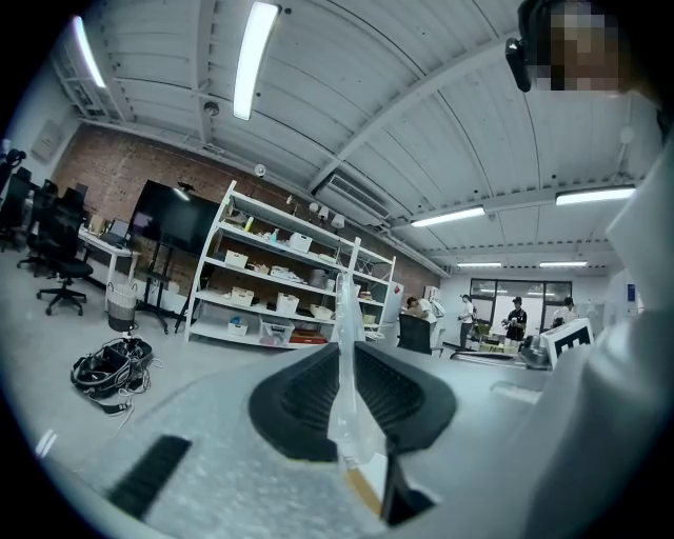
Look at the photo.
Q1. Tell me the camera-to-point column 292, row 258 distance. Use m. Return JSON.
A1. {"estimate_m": 2.84}

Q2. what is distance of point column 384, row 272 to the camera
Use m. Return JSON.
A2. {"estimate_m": 4.19}

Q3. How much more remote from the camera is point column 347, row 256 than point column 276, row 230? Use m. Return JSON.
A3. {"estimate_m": 1.36}

